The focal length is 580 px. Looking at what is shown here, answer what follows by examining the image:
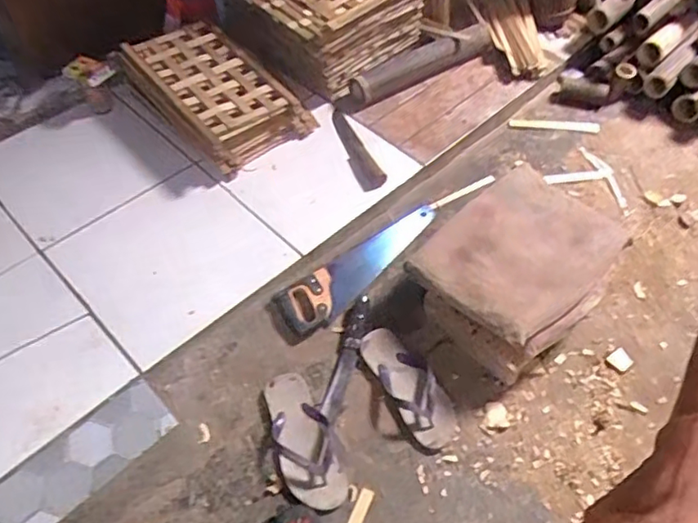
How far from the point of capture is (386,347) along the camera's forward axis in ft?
3.706

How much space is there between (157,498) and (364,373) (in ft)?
1.385

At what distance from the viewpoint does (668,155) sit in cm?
145.9

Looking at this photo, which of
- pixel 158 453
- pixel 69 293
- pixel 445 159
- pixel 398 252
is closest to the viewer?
pixel 158 453

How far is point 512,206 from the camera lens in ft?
3.885

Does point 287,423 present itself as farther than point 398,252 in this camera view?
No

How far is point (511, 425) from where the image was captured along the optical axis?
42.23 inches

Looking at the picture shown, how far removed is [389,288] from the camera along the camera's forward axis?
1.210 m

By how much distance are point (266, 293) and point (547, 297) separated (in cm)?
54.1

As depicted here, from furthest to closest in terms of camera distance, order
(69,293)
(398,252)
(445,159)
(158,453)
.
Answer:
(445,159)
(398,252)
(69,293)
(158,453)

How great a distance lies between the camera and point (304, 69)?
4.306 feet

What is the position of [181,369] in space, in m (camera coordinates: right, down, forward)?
(-0.317, 0.206, 1.093)

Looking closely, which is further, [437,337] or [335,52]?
[335,52]

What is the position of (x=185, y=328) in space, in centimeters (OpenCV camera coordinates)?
(-32.3, 13.2, 113.8)

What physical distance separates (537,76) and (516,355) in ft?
2.834

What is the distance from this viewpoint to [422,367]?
111.9 centimetres

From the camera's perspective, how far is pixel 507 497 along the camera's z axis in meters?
1.002

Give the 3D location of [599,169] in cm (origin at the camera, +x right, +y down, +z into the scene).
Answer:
(62.9, -23.1, 144.1)

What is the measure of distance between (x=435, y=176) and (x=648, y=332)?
576 millimetres

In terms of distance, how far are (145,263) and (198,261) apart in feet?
0.389

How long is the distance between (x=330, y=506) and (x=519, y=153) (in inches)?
37.86

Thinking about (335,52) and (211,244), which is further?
(335,52)

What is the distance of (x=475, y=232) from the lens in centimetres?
113.7
